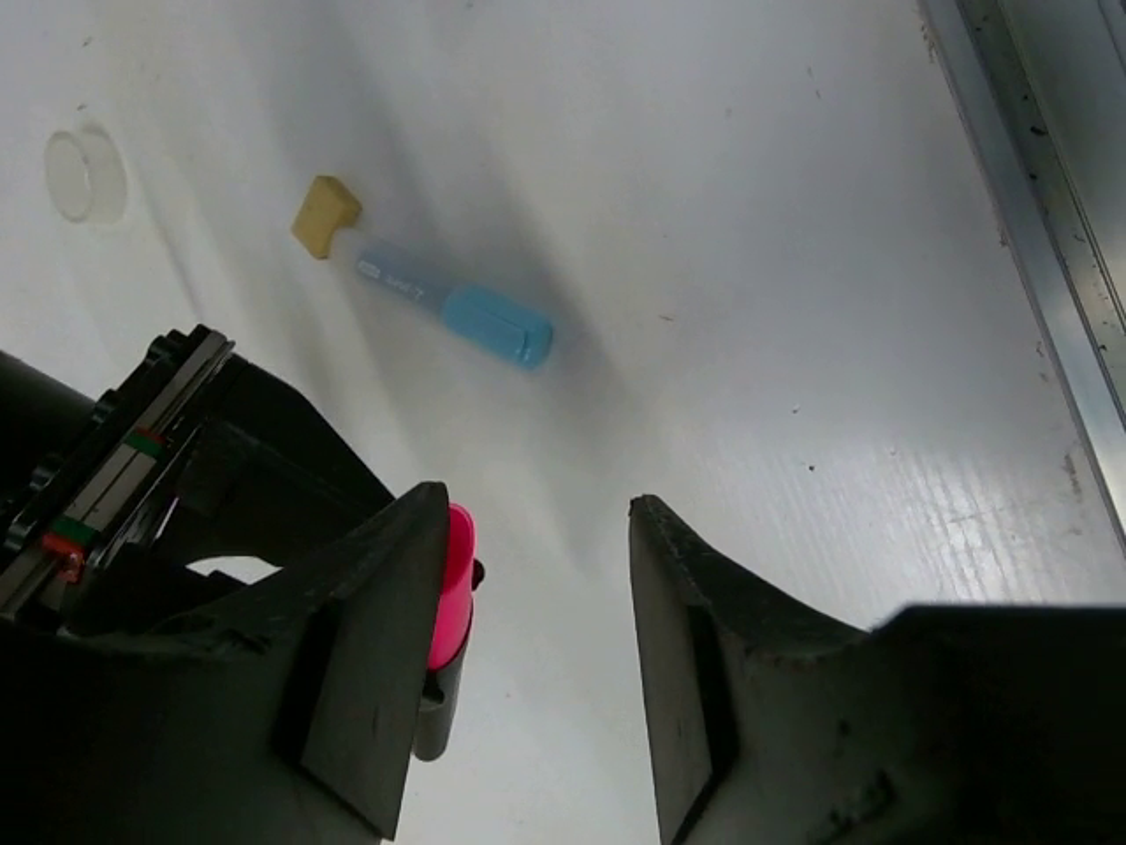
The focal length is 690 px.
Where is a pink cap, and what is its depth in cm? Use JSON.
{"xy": [454, 581], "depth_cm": 15.9}
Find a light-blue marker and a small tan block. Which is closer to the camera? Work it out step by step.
Light-blue marker: pixel (461, 310), depth: about 28.5 cm
Small tan block: pixel (324, 213), depth: about 31.6 cm
Depths: 28.5 < 31.6
Answer: light-blue marker
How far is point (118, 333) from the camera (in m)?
0.443
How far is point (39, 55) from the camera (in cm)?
41.2
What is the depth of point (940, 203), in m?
0.210
